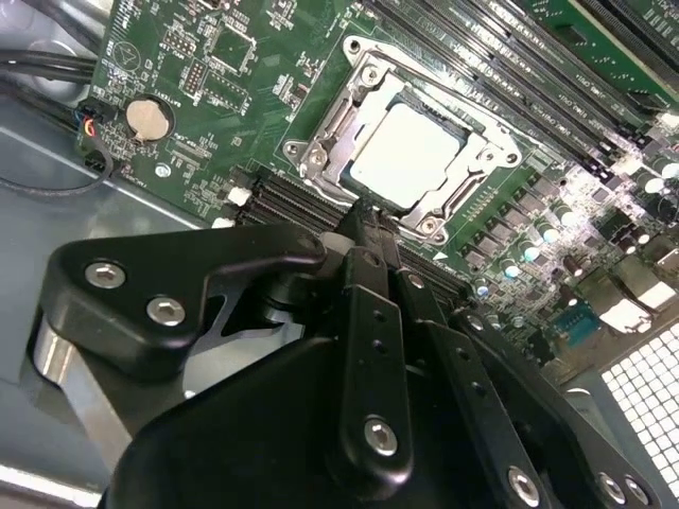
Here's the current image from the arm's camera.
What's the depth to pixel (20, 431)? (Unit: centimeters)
11.6

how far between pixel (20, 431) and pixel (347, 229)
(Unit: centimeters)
11.4

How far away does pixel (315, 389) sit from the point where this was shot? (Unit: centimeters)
7.4

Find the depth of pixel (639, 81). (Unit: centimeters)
16.4

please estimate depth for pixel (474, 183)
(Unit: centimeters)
21.1

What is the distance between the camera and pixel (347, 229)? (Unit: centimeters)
15.0

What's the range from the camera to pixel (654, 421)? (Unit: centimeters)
20.5

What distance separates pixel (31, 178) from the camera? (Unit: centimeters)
19.2

